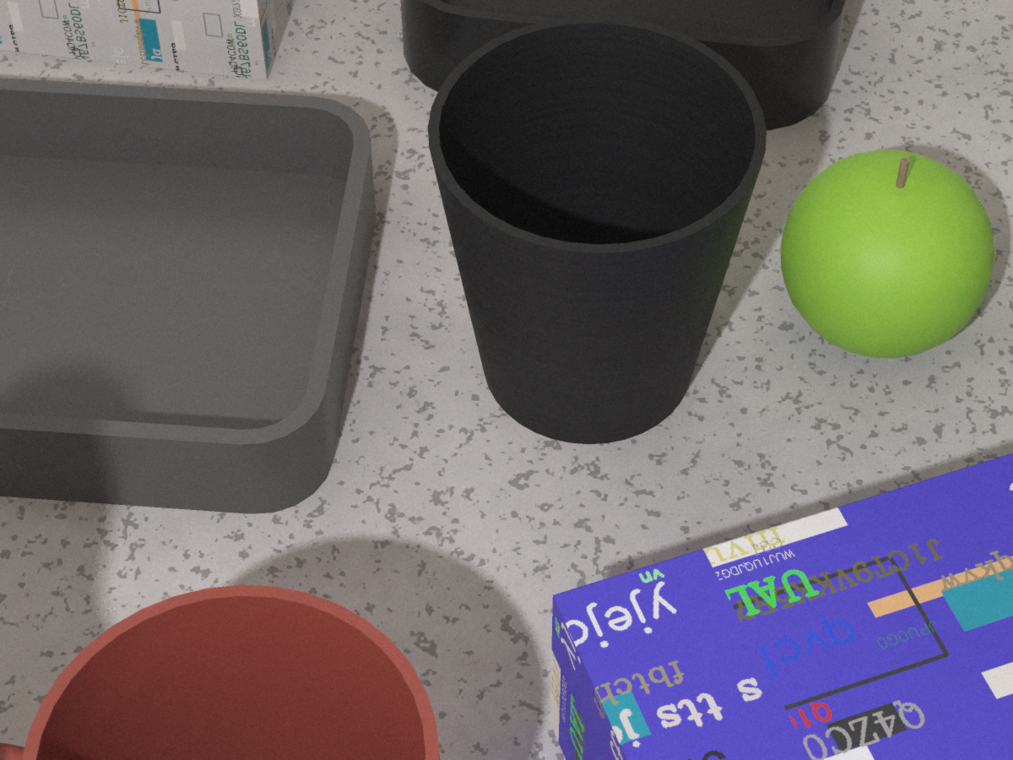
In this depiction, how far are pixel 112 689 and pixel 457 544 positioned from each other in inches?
5.74

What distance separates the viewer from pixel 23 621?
23.10 inches

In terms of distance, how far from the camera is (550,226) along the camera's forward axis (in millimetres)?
643

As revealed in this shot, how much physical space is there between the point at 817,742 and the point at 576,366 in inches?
5.60

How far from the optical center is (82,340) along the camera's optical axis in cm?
64.8

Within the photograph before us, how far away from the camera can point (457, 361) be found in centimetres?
64.6

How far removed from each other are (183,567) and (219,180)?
0.151 meters

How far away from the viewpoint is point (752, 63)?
27.00 inches

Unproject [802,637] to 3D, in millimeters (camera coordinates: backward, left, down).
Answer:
(-508, -71, 62)

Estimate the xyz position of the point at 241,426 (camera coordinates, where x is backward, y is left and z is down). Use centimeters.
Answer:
(-62.6, 7.9, 1.4)

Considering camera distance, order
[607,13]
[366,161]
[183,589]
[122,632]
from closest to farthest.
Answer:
[122,632] < [183,589] < [366,161] < [607,13]

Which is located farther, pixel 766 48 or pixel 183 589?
pixel 766 48

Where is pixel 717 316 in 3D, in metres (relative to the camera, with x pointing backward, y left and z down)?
(-0.657, -0.066, -0.020)

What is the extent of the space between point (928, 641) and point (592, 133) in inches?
7.60

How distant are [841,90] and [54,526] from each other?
11.97 inches

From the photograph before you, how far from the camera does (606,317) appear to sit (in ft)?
1.859

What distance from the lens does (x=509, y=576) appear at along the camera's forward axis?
59.6 centimetres

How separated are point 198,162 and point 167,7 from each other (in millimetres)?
56

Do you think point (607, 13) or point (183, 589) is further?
point (607, 13)

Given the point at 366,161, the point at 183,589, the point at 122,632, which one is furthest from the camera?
the point at 366,161

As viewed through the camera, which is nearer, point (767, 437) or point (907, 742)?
point (907, 742)

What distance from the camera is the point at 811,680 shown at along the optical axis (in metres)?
0.501

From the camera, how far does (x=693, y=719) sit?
49.4cm
